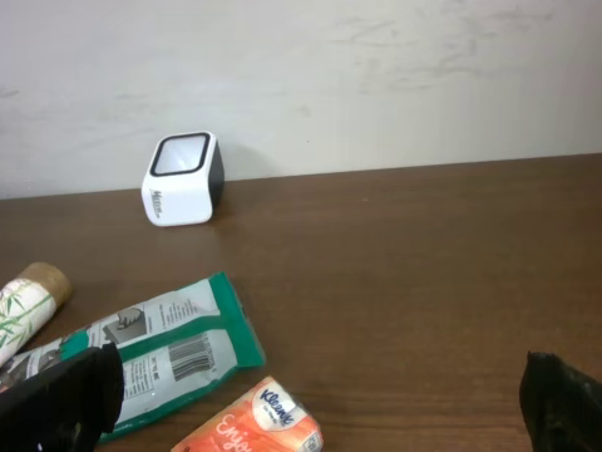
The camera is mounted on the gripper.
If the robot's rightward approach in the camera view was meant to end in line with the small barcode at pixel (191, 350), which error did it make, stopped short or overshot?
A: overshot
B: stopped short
A
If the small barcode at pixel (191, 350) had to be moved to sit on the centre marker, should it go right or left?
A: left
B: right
B
